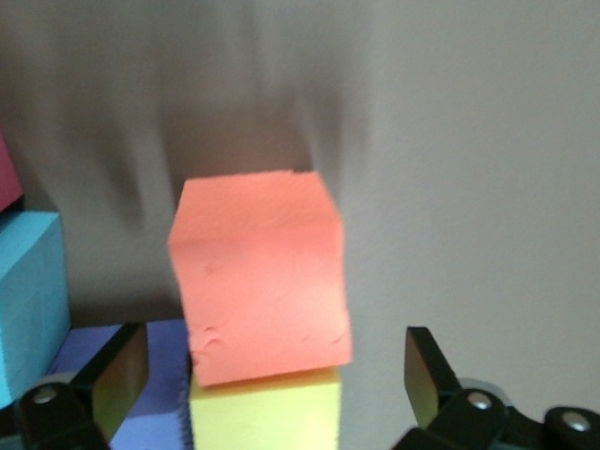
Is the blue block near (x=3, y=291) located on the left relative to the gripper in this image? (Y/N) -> Y
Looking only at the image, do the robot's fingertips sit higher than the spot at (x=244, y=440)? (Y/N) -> Y
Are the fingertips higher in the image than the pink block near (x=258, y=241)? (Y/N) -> N
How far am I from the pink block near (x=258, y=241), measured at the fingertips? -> approx. 4.8 centimeters
